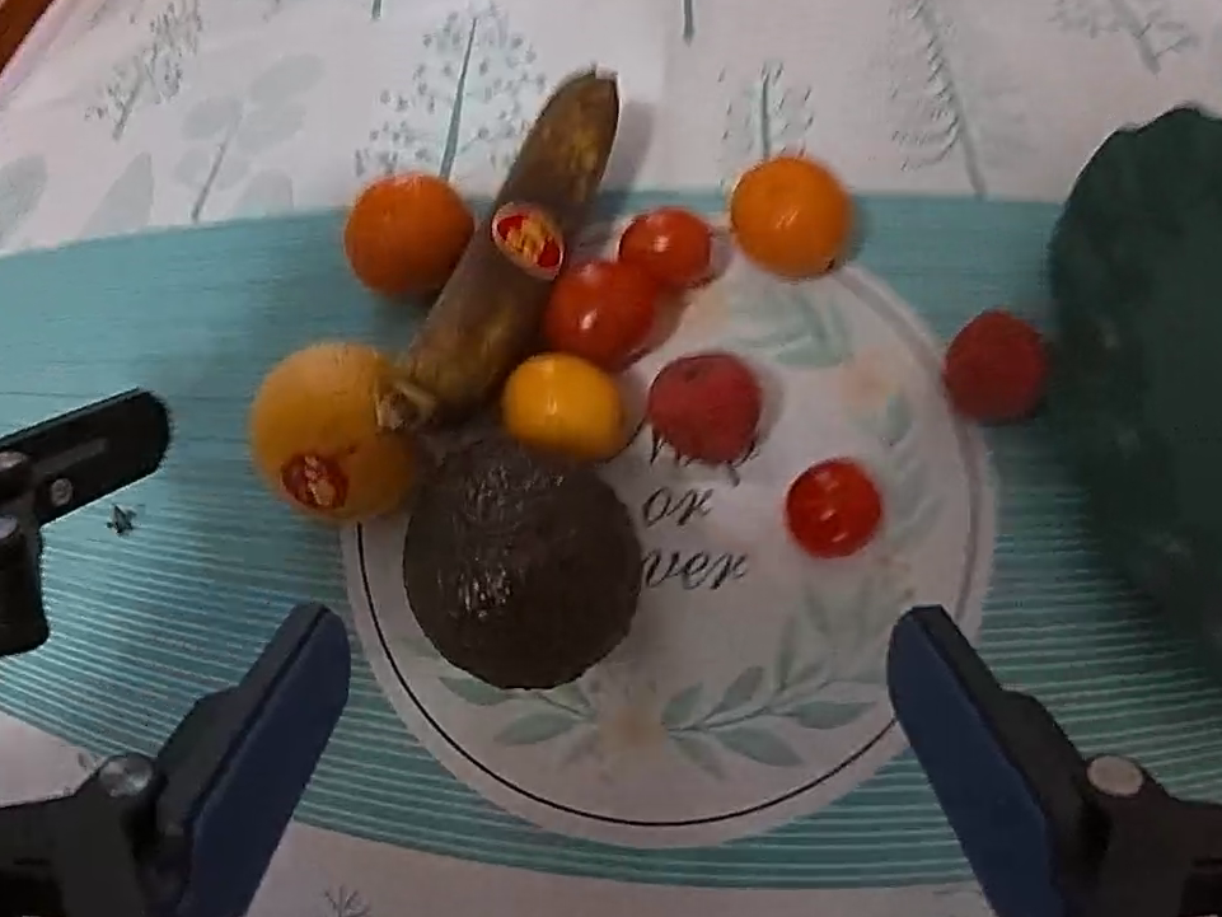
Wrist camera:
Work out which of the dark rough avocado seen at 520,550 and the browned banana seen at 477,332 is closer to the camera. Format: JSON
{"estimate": "dark rough avocado"}

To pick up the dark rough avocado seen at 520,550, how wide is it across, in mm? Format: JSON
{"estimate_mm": 59}

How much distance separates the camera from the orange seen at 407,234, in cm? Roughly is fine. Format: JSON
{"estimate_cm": 25}

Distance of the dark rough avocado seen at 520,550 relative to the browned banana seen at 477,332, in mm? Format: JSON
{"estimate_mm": 73}

